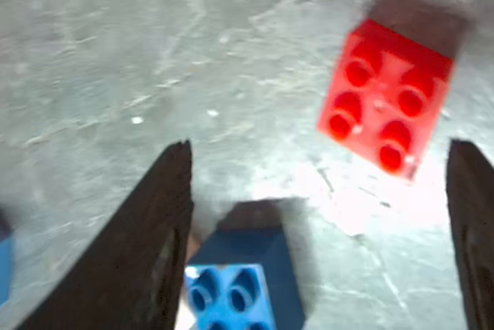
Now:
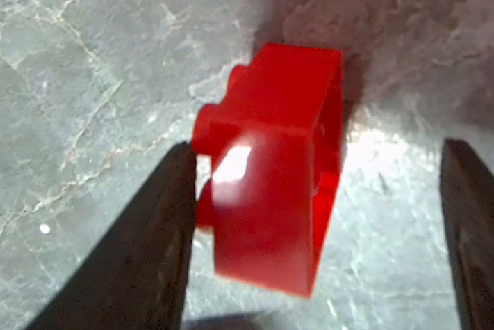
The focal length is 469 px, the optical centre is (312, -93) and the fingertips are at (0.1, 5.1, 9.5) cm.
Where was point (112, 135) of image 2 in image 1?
[194, 51]
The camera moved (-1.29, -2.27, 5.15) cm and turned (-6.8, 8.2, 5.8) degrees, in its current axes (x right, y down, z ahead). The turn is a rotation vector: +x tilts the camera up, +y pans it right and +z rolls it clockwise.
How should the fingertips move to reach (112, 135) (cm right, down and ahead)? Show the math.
Same point in image 1: (194, 51)
Lens distortion: small
Corrected for the turn = (194, 51) rotated by (6.8, -8.2, -5.8) degrees = (137, 12)
Shift in y = 12 - 135 = -123 px
Pixels from centre = 12 - (-93) = 105 px
Depth = (focal length · move down - pixels from centre · move ahead) / shift = (469 · (-2.27) - 105 · 5.15) / (-123) = (-1064.63 - 540.75) / (-123) = -1605.38 / (-123) = 13.1 cm
Right of the camera ≈ -5.5 cm
Down from the camera ≈ 5.9 cm
Offset = (right, down, depth) - fingertips = (-5.5, 5.9, 13.1) - (0.1, 5.1, 9.5) = (-5.6, 0.8, 3.6) cm
Between the fingers? no
